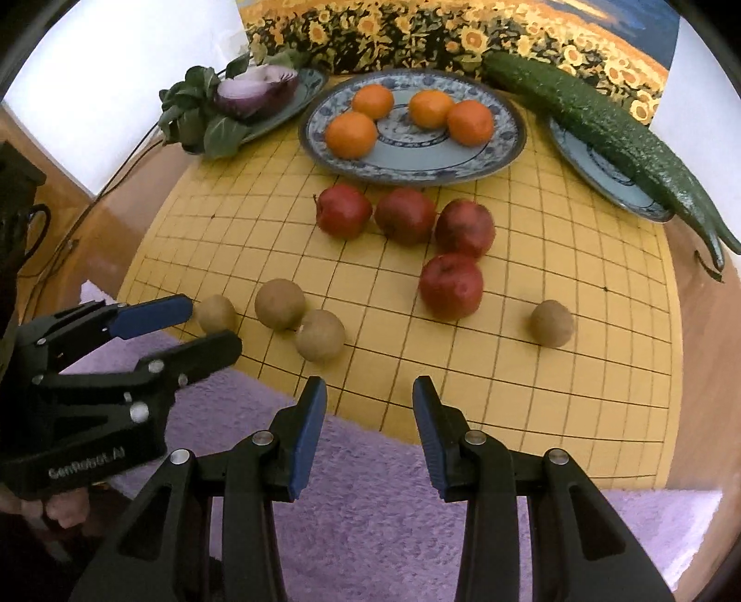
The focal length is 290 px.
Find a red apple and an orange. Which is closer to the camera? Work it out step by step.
Red apple: pixel (451, 281), depth ~ 11.9 cm
Orange: pixel (469, 120), depth ~ 15.0 cm
Compare the depths: 11.9 < 15.0
Closer to the camera: red apple
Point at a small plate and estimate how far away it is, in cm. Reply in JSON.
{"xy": [412, 155], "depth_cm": 17.6}
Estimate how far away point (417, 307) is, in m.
0.146
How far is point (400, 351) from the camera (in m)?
0.140
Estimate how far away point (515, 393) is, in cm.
12.5
